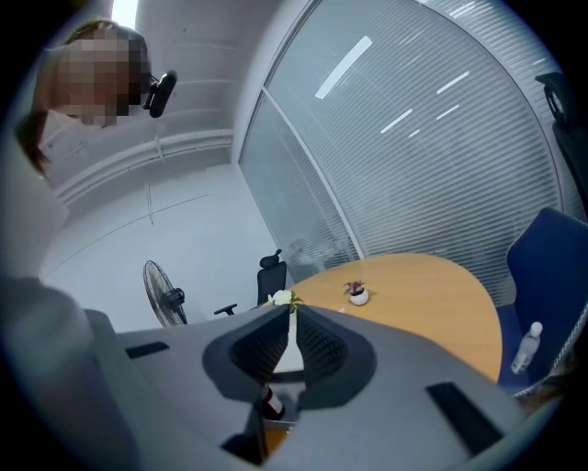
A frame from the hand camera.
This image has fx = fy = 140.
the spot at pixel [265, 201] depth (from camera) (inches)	62
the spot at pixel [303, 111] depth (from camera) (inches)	30
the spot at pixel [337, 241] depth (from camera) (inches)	39
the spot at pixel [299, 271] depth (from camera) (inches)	62
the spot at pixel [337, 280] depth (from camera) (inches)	28
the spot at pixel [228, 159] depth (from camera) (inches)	77
